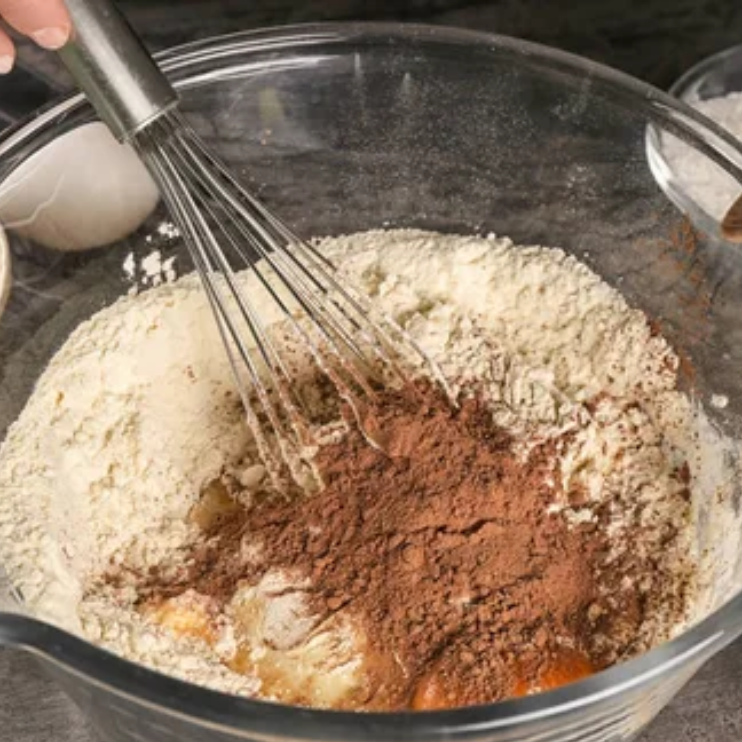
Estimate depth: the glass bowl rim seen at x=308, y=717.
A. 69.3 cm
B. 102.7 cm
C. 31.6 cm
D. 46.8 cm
D
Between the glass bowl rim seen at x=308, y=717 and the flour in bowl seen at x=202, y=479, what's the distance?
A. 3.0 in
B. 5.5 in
B
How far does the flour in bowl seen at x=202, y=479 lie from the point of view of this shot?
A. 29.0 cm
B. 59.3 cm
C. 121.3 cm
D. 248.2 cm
B
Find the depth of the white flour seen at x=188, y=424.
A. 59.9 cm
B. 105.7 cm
A
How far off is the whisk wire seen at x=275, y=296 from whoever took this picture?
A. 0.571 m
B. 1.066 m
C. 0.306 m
A
